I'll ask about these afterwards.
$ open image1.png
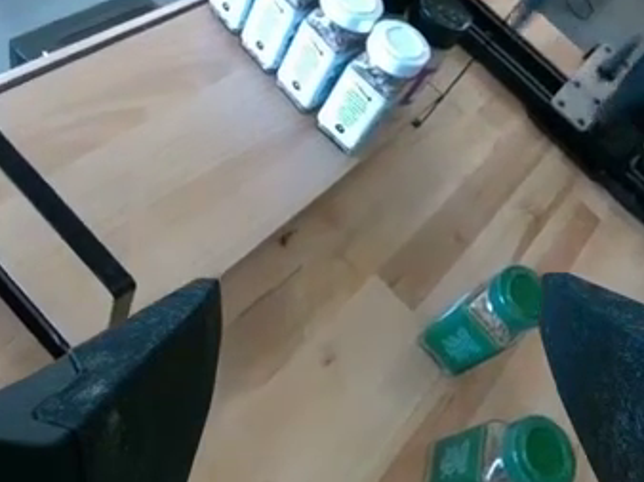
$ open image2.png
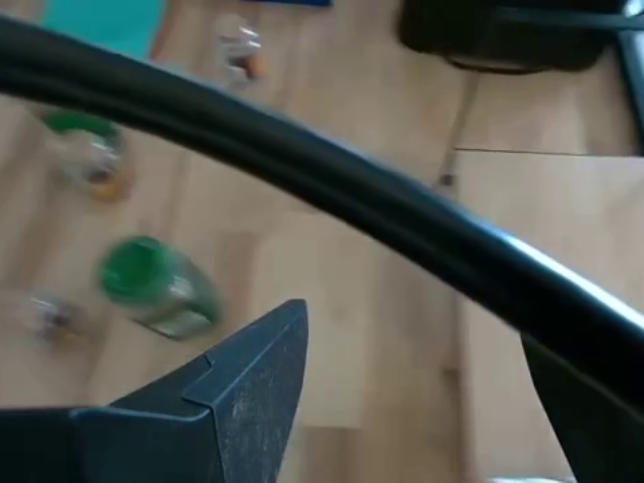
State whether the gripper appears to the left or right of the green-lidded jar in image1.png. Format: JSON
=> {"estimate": "left"}
